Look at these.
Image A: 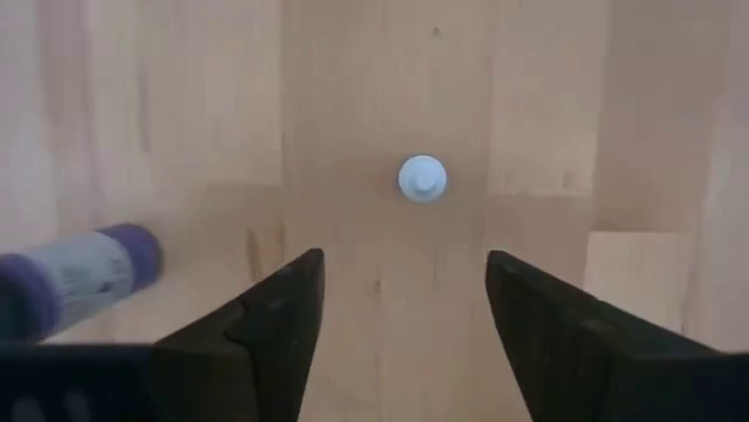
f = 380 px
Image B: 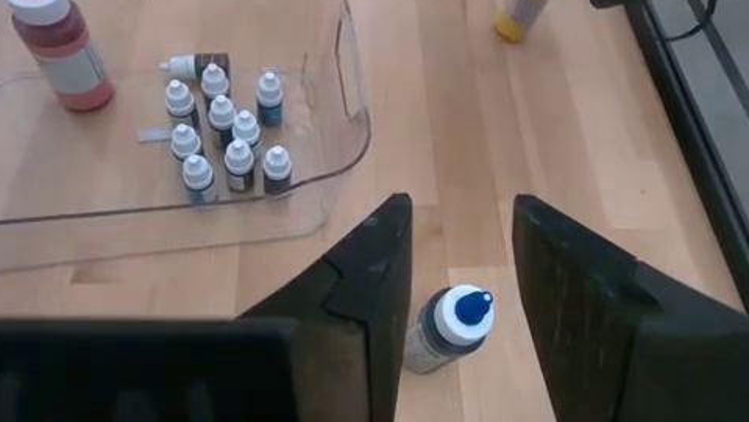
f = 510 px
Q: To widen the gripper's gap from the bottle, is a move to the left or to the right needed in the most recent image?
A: Right
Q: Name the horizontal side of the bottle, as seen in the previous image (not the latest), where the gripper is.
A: Right
